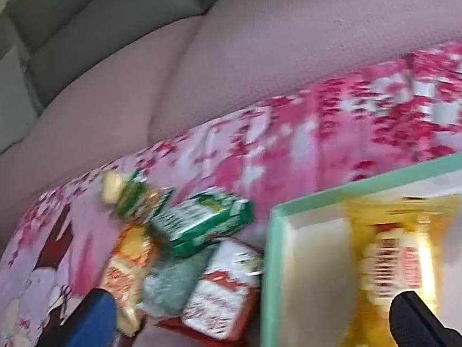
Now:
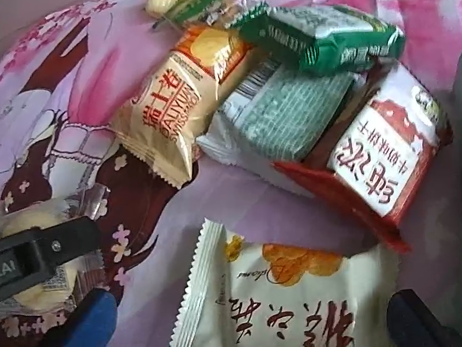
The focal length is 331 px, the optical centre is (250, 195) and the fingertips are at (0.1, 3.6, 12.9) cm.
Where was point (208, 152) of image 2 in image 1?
[145, 311]
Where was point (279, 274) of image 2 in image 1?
out of view
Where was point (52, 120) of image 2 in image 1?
[60, 293]
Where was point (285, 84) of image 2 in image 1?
[174, 264]
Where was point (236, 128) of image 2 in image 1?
[151, 298]
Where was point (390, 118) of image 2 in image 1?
[219, 281]
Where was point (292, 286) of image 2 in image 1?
out of view
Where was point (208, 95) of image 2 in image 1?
[138, 276]
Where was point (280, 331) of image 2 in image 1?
out of view
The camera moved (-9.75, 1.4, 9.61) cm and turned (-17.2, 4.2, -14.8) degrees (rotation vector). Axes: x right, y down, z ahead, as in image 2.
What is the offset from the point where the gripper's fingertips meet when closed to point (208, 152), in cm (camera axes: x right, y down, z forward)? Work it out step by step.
In image 1: (145, 311)
Lens distortion: too large to triangulate
Depth by eye ≈ 16.4 cm
Right of the camera = (x − centre x) × depth ÷ focal length = (208 − 250) × 16.4 ÷ 331 = -2.1 cm
Down from the camera = (y − centre y) × depth ÷ focal length = (152 − 195) × 16.4 ÷ 331 = -2.1 cm
Offset = (right, down, depth) − fingertips = (-2.1, -2.1, 16.4) − (0.1, 3.6, 12.9) = (-2.2, -5.7, 3.5) cm
If I closed now, would that point be between the fingertips? no
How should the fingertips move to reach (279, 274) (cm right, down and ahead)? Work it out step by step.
In image 1: out of view, so can't triangulate
Depth by eye ≈ 12.2 cm
Right of the camera = (x − centre x) × depth ÷ focal length = (279 − 250) × 12.2 ÷ 331 = 1.1 cm
Down from the camera = (y − centre y) × depth ÷ focal length = (274 − 195) × 12.2 ÷ 331 = 2.9 cm
Offset = (right, down, depth) − fingertips = (1.1, 2.9, 12.2) − (0.1, 3.6, 12.9) = (1.0, -0.7, -0.7) cm
If I closed now, would that point be between the fingertips? yes
